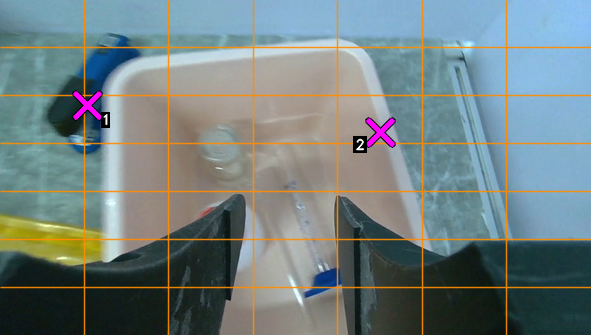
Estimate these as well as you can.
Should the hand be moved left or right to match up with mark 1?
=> left
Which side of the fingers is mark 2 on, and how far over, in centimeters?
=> right 6.9 cm
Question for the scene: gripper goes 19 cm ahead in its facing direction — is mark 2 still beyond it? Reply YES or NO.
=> NO
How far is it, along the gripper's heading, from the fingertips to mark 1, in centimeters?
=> 17.8 cm
